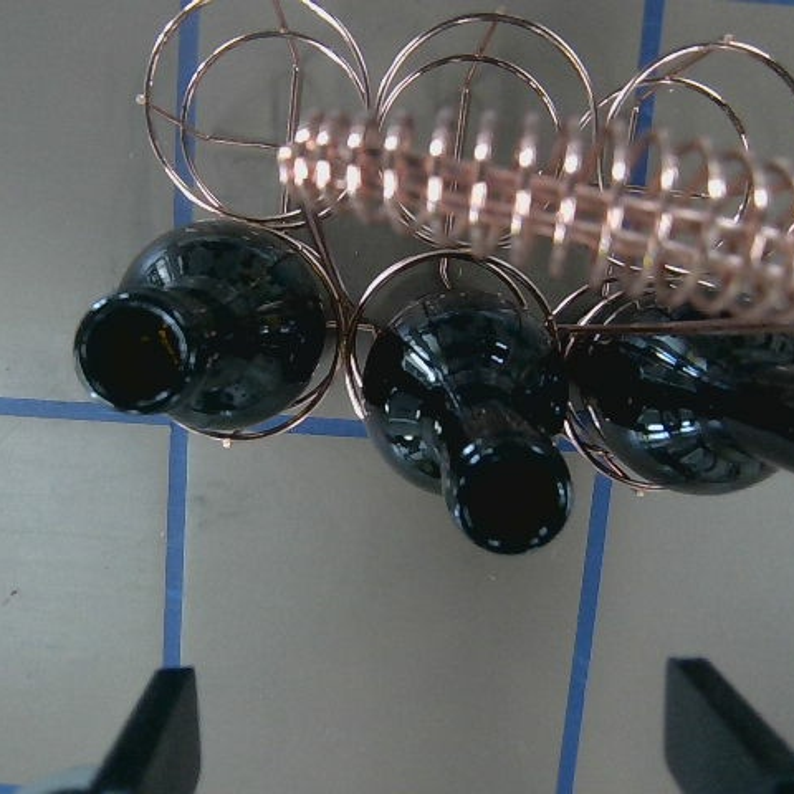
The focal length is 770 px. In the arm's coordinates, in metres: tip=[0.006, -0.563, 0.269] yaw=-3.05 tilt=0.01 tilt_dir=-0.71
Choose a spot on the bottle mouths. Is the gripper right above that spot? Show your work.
Bottle mouths: pixel (507, 498)
Spot straight below the gripper: (395, 450)
Error right in the picture ≈ 0.020 m
Error up in the picture ≈ 0.033 m, after correcting for the viewing angle (in raw pixels, the point is below the landing spot)
Picture right, in the arm's axes = (cos(yaw), sin(yaw)) = (cos(-3.05), sin(-3.05)) = (-0.996, -0.091)
Picture up, in the arm's axes = (-sin(yaw), cos(yaw)) = (0.091, -0.996)
Move = error right × picture right + error up × picture up = 0.020 × (-0.996, -0.091) + 0.033 × (0.091, -0.996) = (-0.017, -0.035) m
New position = tip + move = (0.006, -0.563) + (-0.017, -0.035) = (-0.011, -0.598) m
Length of the move = √((-0.017)² + (-0.035)²) = 0.039 m
Lined up (within 0.02 m)? 0.039 ≥ 0.02, so no
